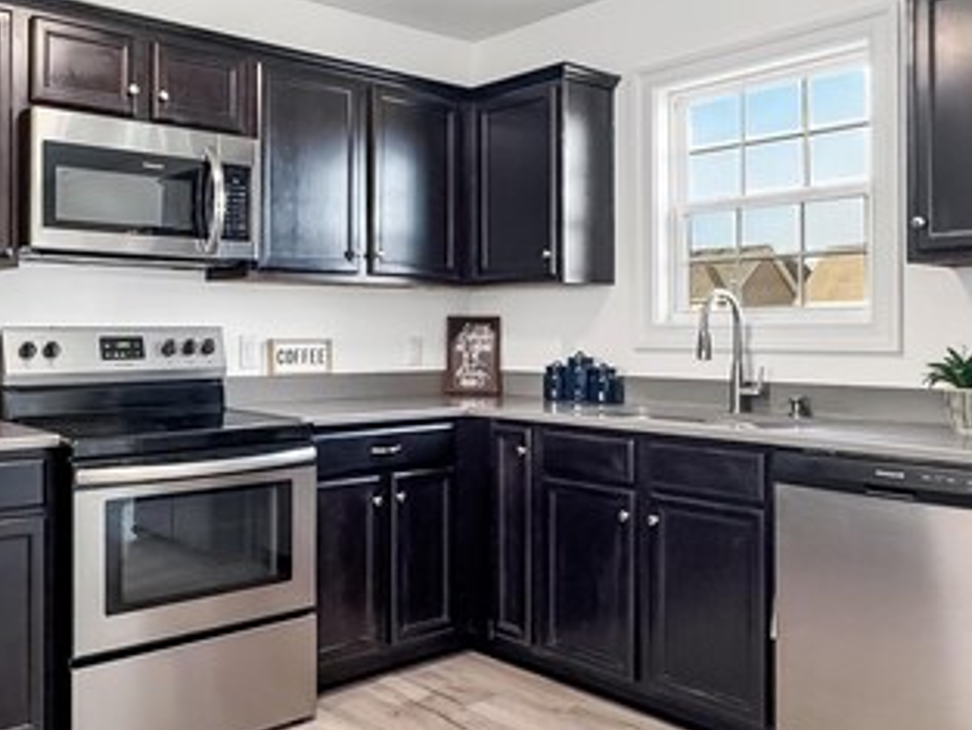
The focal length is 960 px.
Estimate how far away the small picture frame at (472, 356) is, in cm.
434.4
